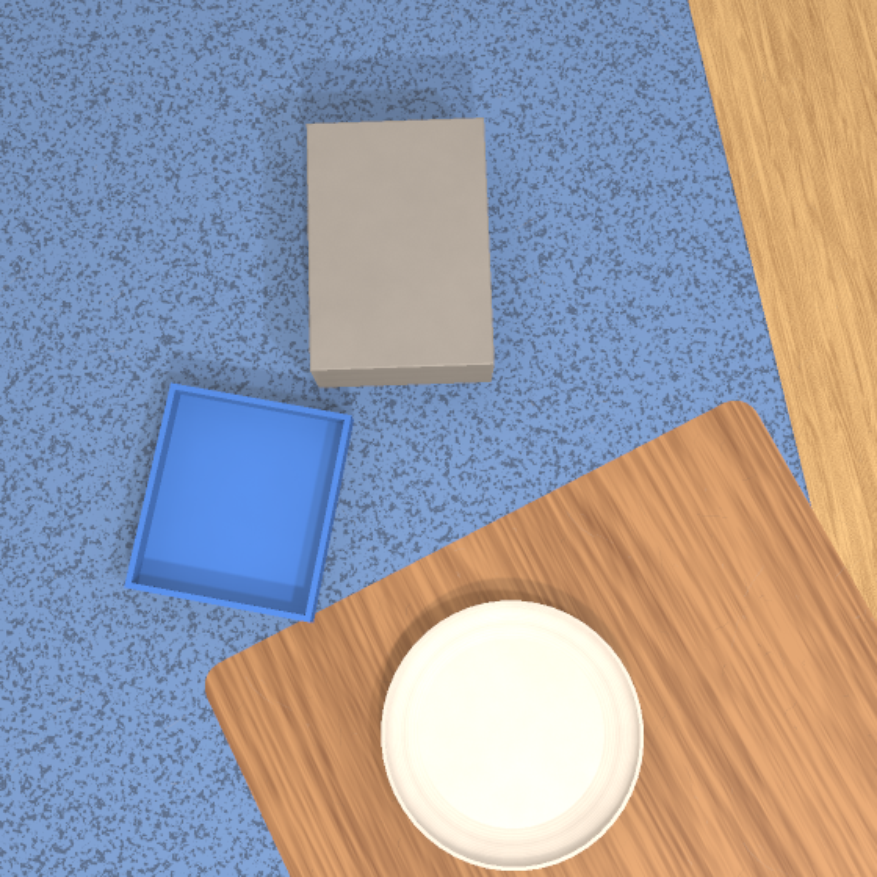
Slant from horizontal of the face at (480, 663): 0 deg
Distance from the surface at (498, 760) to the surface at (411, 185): 12 in
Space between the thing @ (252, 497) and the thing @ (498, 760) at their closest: 2 in
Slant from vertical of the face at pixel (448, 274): 90 deg
